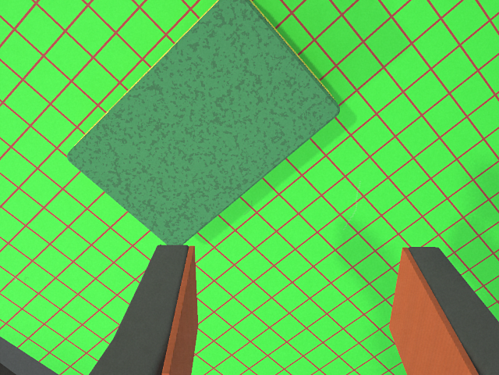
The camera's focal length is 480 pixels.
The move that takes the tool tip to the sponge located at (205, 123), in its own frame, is 1 inch left, 0 inches up and 4 inches forward.
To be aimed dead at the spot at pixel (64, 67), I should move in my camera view up.
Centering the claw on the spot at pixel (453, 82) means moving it 3 inches right and 1 inch up.
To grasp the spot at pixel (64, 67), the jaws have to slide left.
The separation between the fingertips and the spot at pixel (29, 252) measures 7 inches.
